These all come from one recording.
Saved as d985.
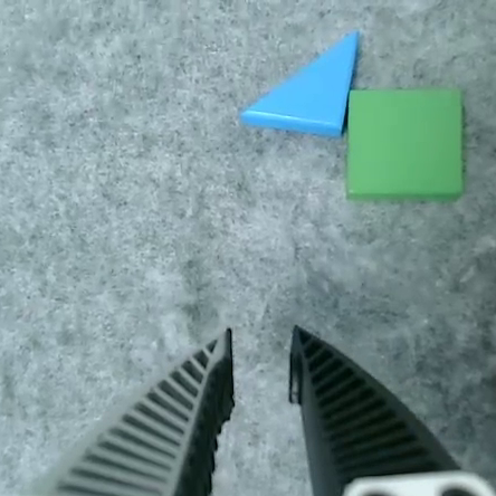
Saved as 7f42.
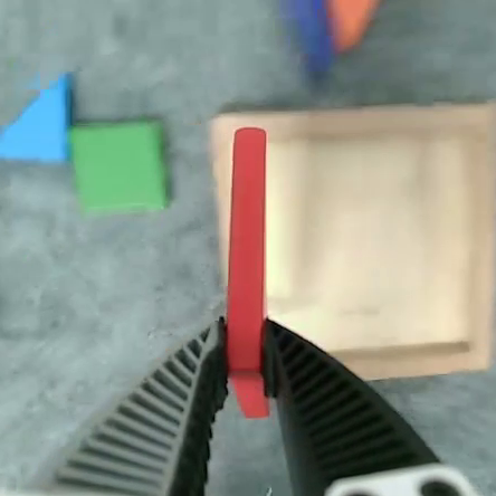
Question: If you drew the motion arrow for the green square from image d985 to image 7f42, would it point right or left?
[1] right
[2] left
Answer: 2

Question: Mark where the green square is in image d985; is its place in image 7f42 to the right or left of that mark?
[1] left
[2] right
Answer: 1

